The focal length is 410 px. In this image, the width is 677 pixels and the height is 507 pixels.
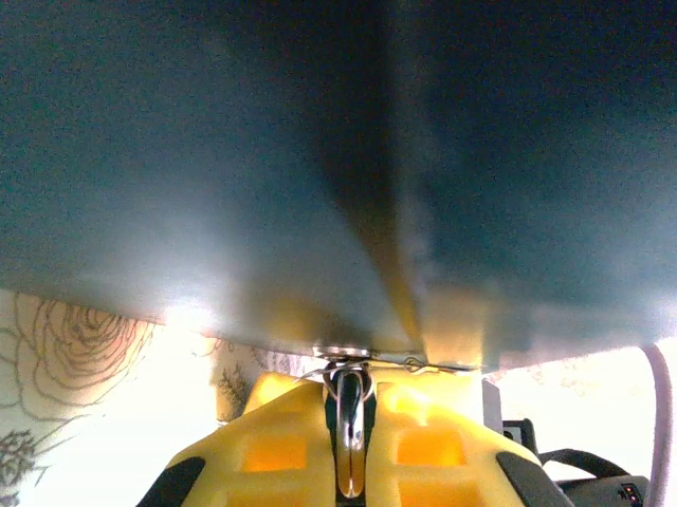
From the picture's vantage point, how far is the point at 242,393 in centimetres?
15.3

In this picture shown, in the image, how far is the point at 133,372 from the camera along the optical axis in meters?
0.10

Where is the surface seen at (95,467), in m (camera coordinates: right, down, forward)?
(-0.053, 0.046, 0.087)

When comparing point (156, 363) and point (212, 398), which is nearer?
point (156, 363)

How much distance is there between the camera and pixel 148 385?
10.1 centimetres

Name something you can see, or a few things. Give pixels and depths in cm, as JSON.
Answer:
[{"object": "shiny metal key", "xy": [349, 433], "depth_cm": 7.2}]

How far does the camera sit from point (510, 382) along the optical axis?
65.2cm

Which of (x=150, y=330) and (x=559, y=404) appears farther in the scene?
(x=559, y=404)

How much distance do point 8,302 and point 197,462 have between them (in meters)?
0.04

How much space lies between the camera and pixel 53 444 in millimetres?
77

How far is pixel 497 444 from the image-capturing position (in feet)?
0.21

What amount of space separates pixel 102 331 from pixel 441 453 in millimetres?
72

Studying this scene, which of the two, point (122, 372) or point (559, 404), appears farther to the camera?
point (559, 404)

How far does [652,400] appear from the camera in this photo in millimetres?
607

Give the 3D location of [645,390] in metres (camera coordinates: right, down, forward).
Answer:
(0.456, 0.205, 0.613)

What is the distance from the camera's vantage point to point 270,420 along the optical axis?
7.4 cm
